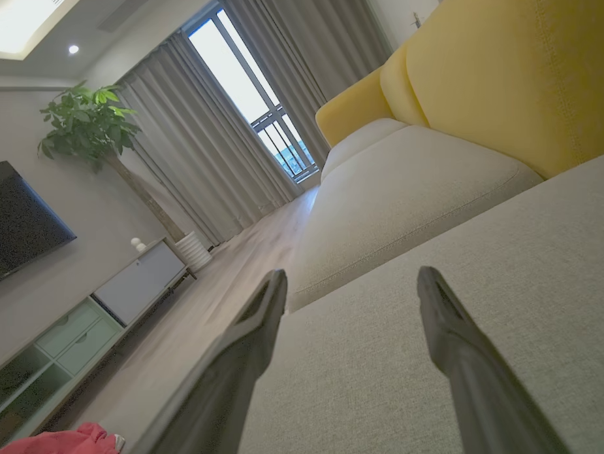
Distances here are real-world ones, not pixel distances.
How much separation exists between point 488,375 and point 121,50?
4.38m

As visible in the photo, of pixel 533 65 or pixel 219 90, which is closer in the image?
pixel 533 65

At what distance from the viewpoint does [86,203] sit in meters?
3.08

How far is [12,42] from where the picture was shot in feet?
9.79

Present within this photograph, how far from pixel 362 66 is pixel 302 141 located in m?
0.99

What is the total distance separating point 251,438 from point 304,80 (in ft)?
11.74

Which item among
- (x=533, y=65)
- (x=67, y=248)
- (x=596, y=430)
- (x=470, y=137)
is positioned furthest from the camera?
(x=67, y=248)

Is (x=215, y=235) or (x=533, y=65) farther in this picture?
(x=215, y=235)

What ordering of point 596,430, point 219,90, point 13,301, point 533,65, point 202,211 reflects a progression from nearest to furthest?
point 596,430
point 533,65
point 13,301
point 219,90
point 202,211

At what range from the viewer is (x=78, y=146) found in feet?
10.17

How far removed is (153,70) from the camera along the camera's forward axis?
3664mm

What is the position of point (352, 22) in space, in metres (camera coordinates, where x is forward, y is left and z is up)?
(3.194, -0.492, 1.968)

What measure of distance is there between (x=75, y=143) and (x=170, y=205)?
1.07 m

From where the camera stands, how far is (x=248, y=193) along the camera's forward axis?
3.96 m

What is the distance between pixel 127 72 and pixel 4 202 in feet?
6.31

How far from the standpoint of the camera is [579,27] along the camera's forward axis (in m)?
0.39

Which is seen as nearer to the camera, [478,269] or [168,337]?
[478,269]

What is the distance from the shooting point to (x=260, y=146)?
374.6 cm

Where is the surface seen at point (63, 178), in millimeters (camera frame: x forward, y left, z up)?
(3018, 2010, 400)

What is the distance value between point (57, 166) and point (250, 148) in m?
1.72

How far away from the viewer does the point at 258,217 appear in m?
4.03

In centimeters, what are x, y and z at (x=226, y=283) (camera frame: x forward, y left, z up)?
(242.1, 54.0, -41.6)

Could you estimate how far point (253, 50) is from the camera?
11.288 ft
